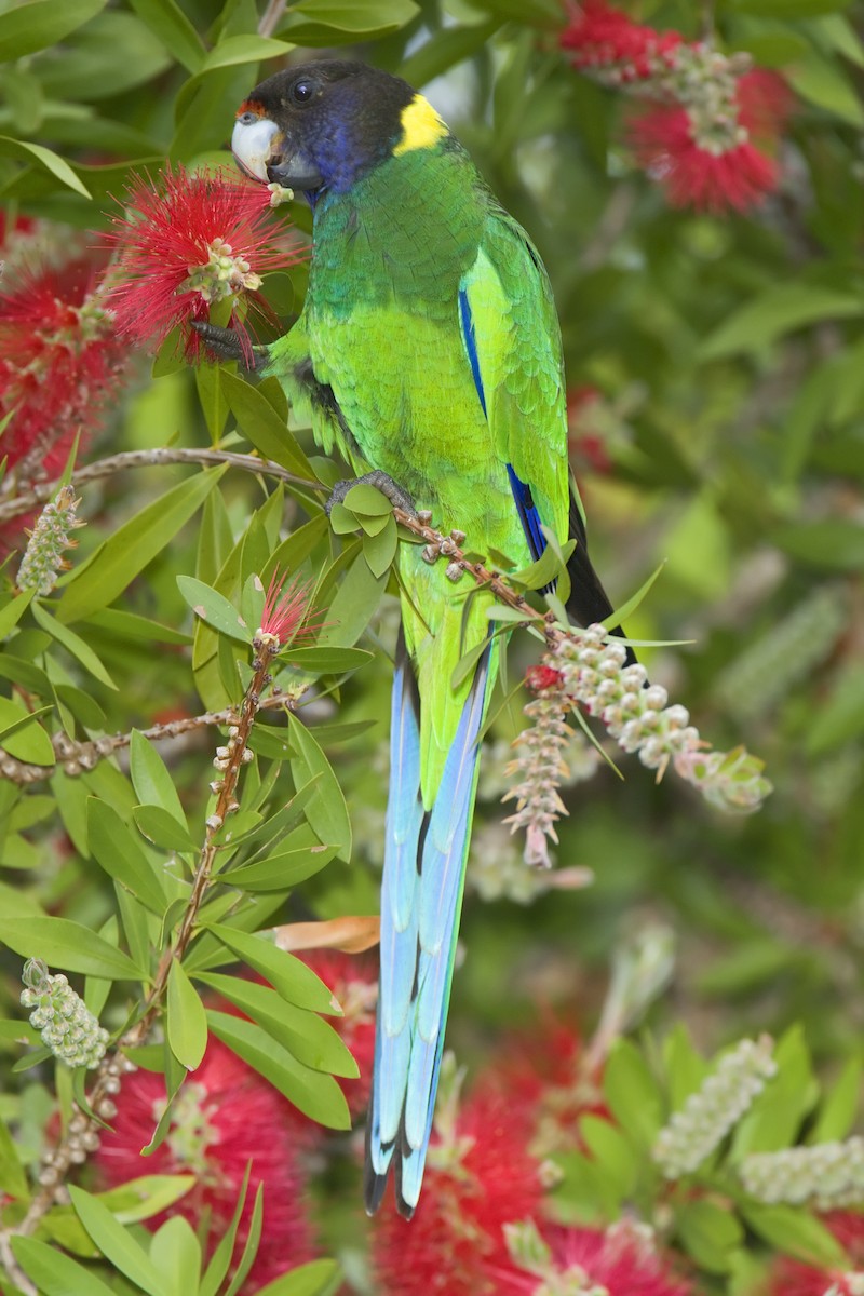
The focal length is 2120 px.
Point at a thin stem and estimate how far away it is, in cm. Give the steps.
Position in the image: (161, 984)
Edges: (0, 1253), (274, 642)
Size in the image = √((274 − 0)² + (1253 − 642)²) = 670 px
Physical size ≈ 19.2 cm
Distance from the camera = focal length × physical size ÷ size in the image = 2120 × 19.2 ÷ 670 = 60.8 cm
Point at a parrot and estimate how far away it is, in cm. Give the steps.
Position in the image: (447, 448)
Edges: (393, 76), (416, 1203)
Size in the image = √((416 − 393)² + (1203 − 76)²) = 1127 px
Physical size ≈ 36.6 cm
Distance from the camera = focal length × physical size ÷ size in the image = 2120 × 36.6 ÷ 1127 = 68.8 cm
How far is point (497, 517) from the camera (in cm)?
70.1
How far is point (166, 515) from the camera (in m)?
0.643
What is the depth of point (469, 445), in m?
0.690
